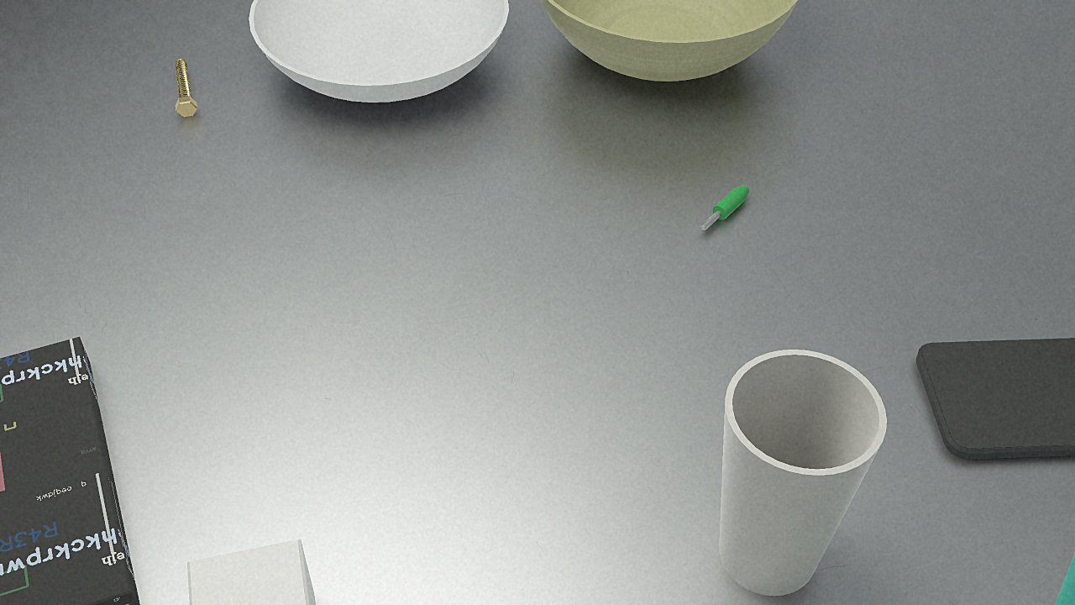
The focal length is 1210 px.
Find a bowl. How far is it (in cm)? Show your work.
Location: (376, 43)
Opposite edges: (262, 51), (490, 51)
Size in pixels = 490 - 262 = 228 px
Real size ≈ 15.6 cm
Depth = focal length × real size / size in pixels = 1210 × 15.6 / 228 = 82.8 cm
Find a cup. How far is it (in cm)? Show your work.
Location: (799, 431)
Opposite edges: (722, 470), (864, 475)
Size in pixels = √((864 - 722)² + (475 - 470)²) = 142 px
Real size ≈ 6.0 cm
Depth = focal length × real size / size in pixels = 1210 × 6.0 / 142 = 51.1 cm
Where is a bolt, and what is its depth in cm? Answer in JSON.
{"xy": [185, 97], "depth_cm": 81.4}
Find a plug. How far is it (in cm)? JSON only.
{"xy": [727, 205], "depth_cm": 74.6}
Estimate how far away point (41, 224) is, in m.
0.745
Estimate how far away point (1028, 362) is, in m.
0.661
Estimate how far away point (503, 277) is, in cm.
71.6
